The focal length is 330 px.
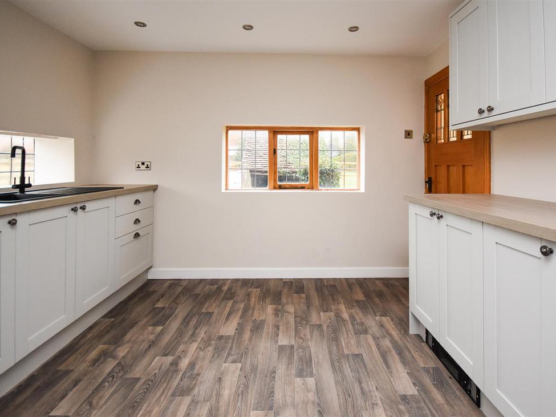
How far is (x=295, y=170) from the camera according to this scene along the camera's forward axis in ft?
12.0

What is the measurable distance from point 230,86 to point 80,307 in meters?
2.43

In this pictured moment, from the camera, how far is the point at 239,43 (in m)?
3.14

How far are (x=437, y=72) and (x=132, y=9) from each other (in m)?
2.75

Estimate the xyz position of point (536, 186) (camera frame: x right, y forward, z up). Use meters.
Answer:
(1.54, 1.95, 0.13)

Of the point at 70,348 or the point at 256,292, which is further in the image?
the point at 256,292

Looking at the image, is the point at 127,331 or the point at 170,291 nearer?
the point at 127,331

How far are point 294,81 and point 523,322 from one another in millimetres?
2933

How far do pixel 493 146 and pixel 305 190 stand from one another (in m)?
1.76

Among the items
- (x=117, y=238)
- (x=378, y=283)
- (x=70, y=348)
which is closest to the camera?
(x=70, y=348)

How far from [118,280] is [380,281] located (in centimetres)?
246

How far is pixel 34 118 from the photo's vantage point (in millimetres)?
2619

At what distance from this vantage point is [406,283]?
328 cm

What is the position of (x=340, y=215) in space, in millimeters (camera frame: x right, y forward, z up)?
(664, 3491, -74)

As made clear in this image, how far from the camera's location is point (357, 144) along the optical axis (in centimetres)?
364

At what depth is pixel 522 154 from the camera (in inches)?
81.6

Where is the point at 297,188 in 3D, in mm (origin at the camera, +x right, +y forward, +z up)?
(223, 3655, 222)

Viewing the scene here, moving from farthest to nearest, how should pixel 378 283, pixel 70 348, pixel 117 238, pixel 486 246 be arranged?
1. pixel 378 283
2. pixel 117 238
3. pixel 70 348
4. pixel 486 246

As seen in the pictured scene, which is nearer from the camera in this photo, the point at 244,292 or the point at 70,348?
the point at 70,348

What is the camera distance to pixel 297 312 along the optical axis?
2594 mm

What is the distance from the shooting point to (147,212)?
3315 mm

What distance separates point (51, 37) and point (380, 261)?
12.1 feet

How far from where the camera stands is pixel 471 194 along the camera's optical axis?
2.24 metres
